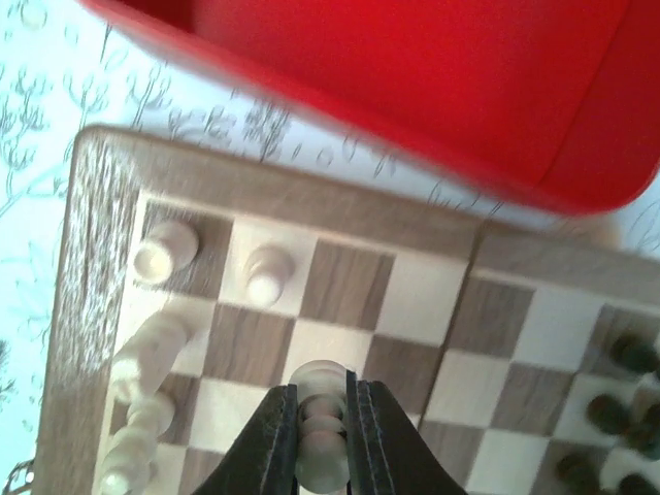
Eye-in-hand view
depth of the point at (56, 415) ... 0.163 metres
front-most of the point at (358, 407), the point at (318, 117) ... the point at (358, 407)
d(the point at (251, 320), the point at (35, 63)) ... 0.124 metres
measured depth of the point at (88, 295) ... 0.155 metres
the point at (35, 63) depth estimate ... 0.160 metres
